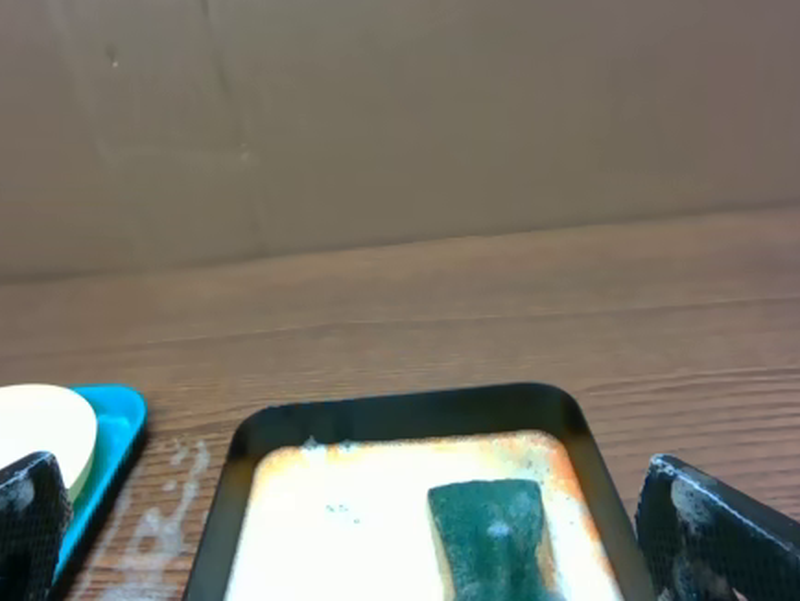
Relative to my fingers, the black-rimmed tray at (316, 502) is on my left.
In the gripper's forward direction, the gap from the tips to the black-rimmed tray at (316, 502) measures 16.5 cm.
